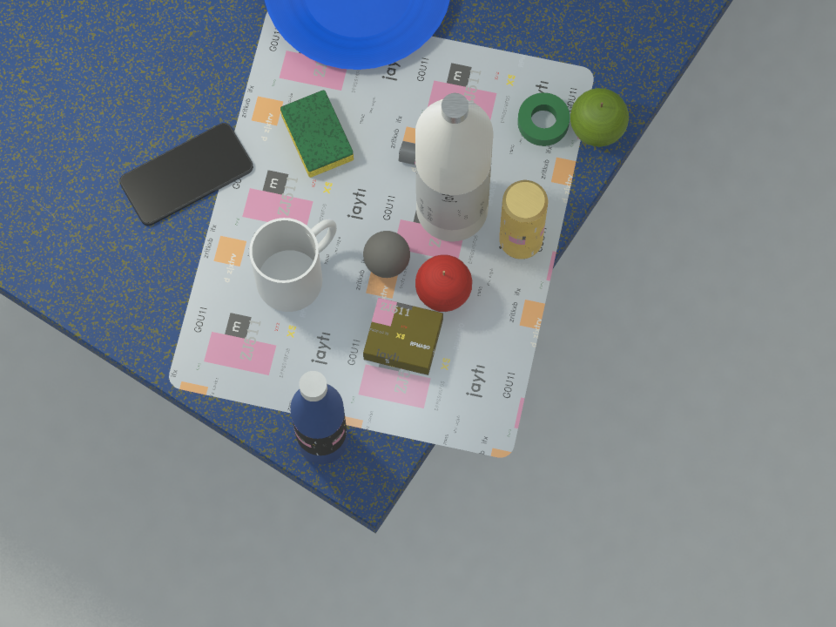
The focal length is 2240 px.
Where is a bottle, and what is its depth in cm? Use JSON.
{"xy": [319, 420], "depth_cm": 249.0}
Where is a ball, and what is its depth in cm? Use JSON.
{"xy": [387, 254], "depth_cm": 266.5}
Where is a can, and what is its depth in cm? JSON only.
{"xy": [522, 219], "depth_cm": 259.5}
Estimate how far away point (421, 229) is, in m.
2.73
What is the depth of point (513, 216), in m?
2.60
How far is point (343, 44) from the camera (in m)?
2.80
